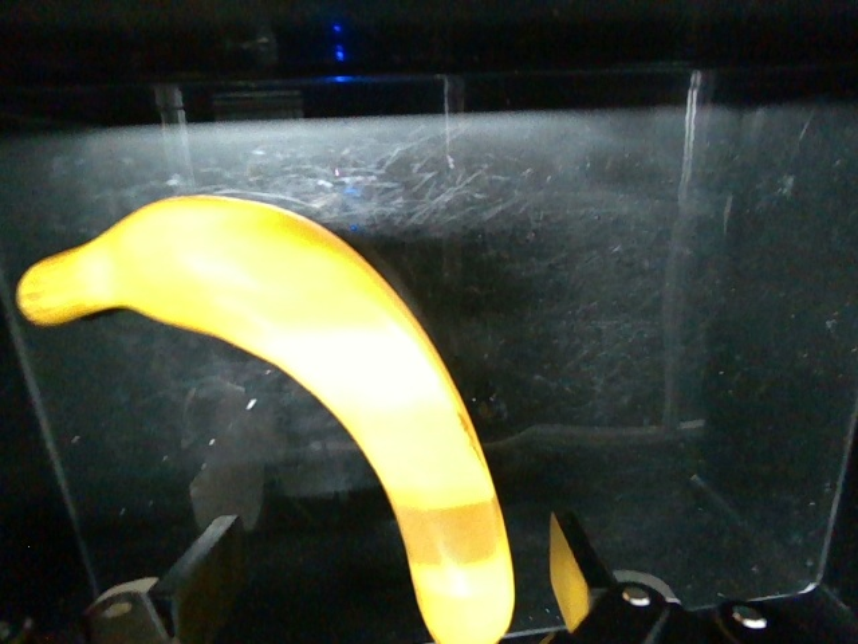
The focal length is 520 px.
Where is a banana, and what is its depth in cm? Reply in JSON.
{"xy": [239, 271], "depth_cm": 13.0}
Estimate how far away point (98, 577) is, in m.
0.188
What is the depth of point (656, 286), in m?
0.180
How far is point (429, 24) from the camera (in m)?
0.134
